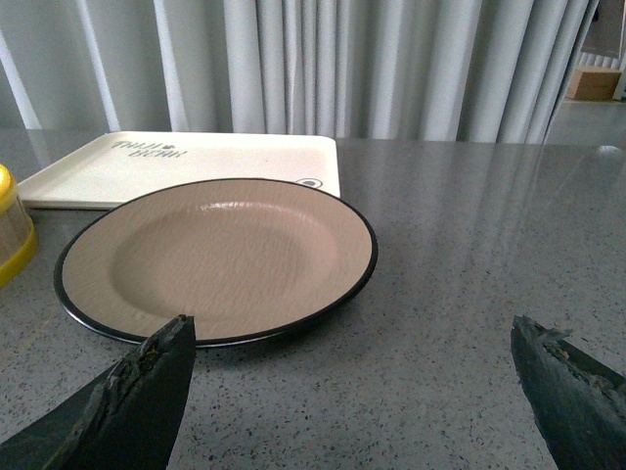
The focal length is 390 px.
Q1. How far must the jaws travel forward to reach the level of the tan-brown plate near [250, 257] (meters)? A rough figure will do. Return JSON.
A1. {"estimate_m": 0.19}

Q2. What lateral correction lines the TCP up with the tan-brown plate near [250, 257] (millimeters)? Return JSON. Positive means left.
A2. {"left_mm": 60}

